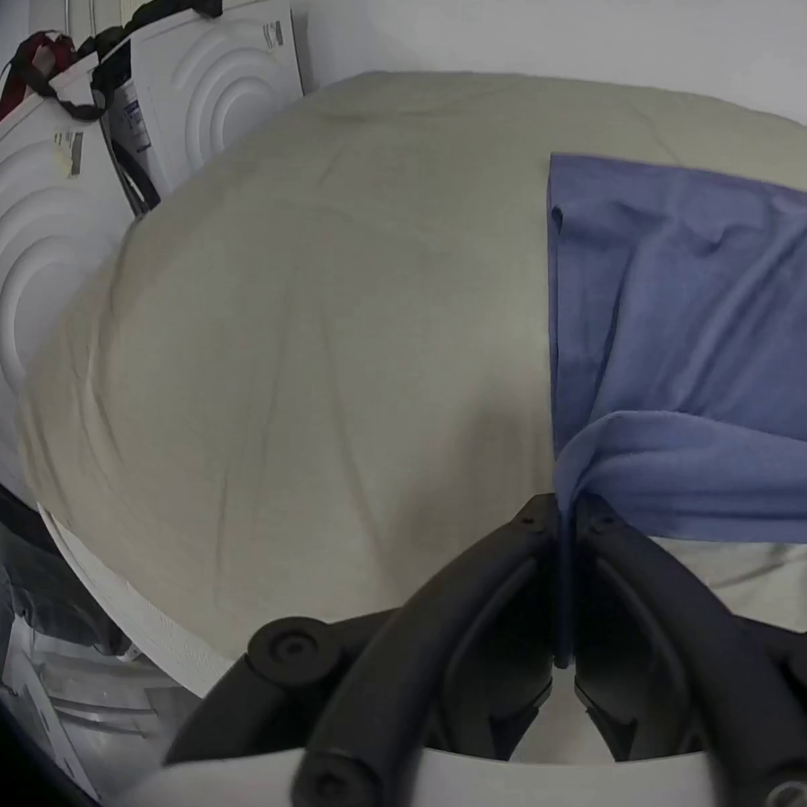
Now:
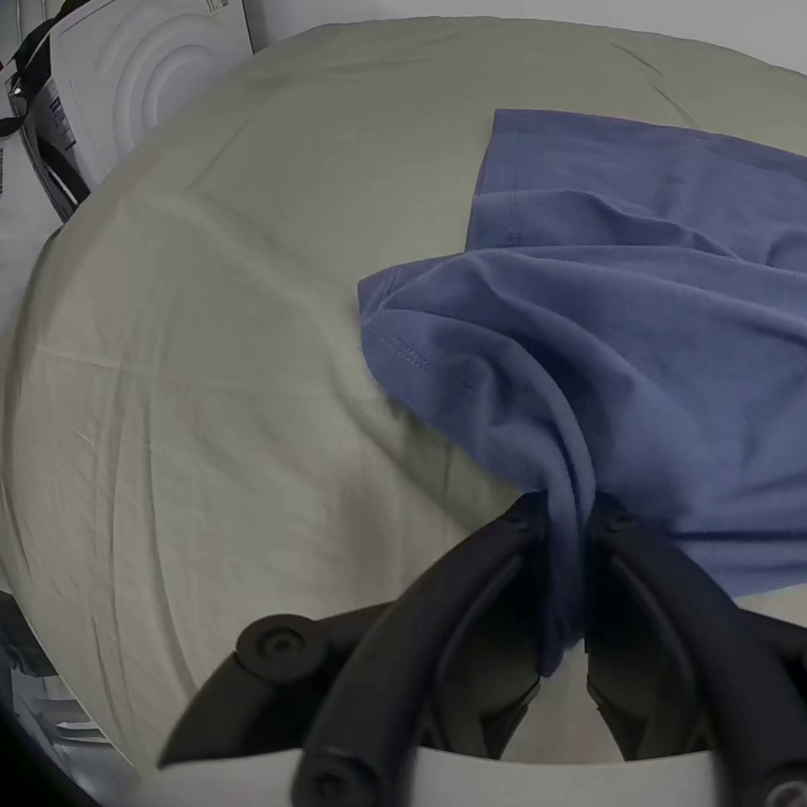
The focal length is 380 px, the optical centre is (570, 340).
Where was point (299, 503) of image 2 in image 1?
[468, 338]
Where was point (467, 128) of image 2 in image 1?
[532, 164]
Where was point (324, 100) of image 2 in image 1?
[411, 136]
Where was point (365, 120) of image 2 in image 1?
[455, 154]
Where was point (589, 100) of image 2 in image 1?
[609, 147]
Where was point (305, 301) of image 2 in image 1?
[454, 250]
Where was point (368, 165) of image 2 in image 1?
[471, 182]
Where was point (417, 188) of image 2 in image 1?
[510, 197]
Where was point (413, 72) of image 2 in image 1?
[476, 121]
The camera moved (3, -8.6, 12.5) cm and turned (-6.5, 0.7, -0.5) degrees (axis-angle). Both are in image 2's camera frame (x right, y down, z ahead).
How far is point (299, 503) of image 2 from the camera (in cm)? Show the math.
In image 1: (468, 338)
Lens distortion: too large to triangulate
Estimated depth ~ 10.5 cm
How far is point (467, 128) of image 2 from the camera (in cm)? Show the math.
In image 1: (532, 164)
Lens distortion: too large to triangulate
Estimated depth ~ 24.8 cm
